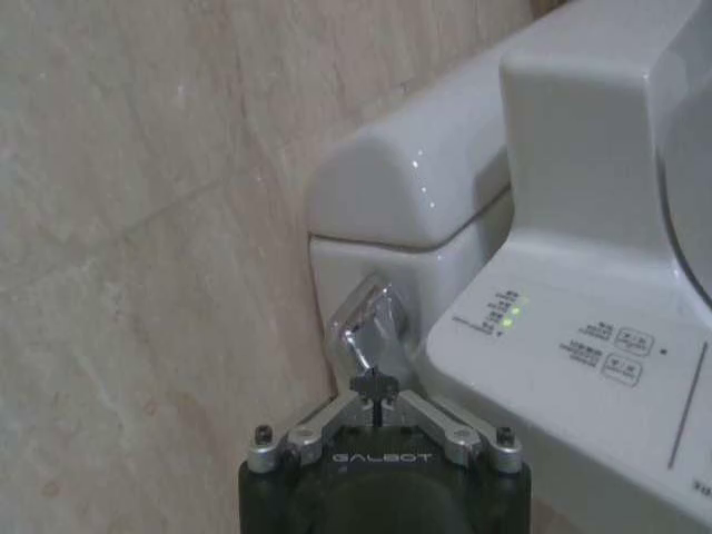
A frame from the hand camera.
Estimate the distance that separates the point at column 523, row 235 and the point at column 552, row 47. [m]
0.094 meters

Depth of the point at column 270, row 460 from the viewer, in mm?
119 millimeters

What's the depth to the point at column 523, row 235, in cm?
26.3 centimeters

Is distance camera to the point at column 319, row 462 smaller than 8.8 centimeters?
nope

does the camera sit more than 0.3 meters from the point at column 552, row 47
nope

